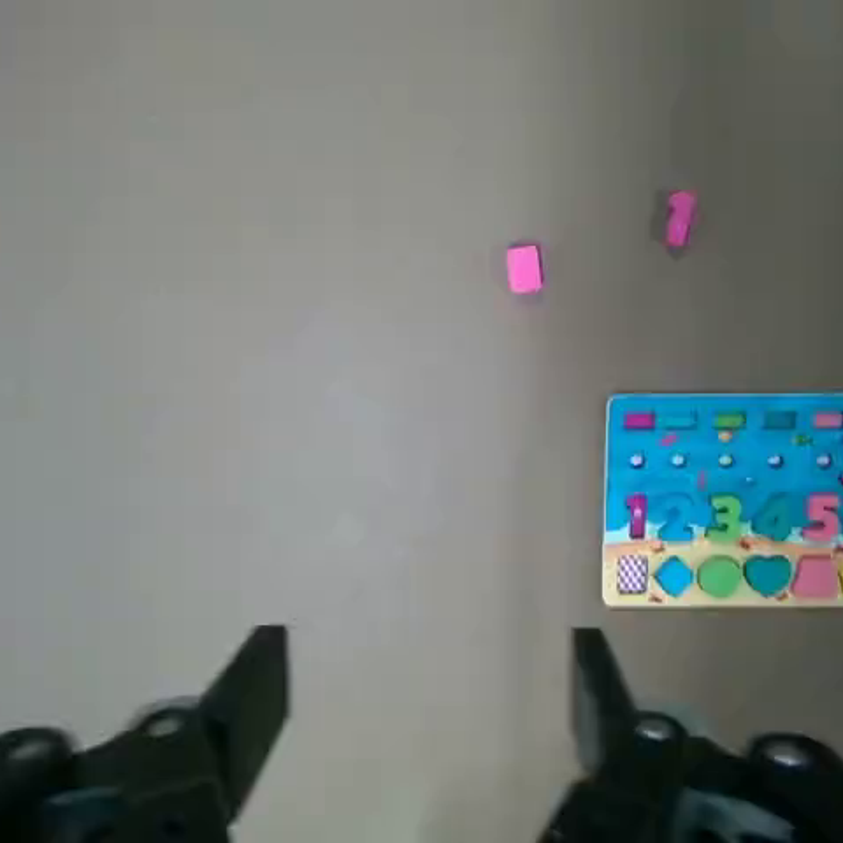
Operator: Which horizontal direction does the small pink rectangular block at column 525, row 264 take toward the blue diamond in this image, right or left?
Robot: right
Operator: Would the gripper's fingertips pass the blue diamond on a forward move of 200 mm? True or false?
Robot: False.
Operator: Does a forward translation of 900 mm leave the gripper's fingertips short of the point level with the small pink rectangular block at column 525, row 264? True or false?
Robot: False.
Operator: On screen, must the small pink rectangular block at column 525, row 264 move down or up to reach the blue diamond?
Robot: down
